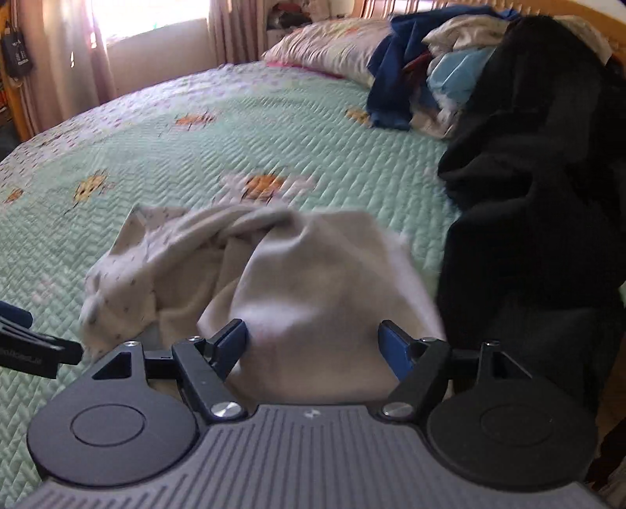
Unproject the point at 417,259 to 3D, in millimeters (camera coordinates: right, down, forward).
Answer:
(102, 3, 275)

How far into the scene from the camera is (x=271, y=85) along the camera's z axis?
0.834 meters

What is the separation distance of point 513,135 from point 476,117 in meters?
0.093

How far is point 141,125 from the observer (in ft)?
2.117

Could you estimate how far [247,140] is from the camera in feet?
1.602

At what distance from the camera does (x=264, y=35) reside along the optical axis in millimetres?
1750

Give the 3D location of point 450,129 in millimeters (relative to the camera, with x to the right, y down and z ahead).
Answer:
(260, -240, 478)

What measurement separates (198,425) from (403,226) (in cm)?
29.2

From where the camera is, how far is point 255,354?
129 mm

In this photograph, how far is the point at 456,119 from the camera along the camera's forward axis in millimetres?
459

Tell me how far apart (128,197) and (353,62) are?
721 mm

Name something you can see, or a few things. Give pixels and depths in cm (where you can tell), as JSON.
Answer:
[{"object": "bright window", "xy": [137, 23]}, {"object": "quilt", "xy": [195, 156], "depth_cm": 45.6}, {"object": "pillow", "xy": [328, 42], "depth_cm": 87.2}, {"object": "garment", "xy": [305, 274]}]

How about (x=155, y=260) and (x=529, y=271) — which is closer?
(x=155, y=260)

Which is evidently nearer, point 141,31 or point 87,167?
point 87,167

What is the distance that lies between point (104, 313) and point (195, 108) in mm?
717

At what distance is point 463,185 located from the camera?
0.971 ft

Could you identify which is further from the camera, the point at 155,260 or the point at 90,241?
the point at 90,241

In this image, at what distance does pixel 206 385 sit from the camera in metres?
0.065
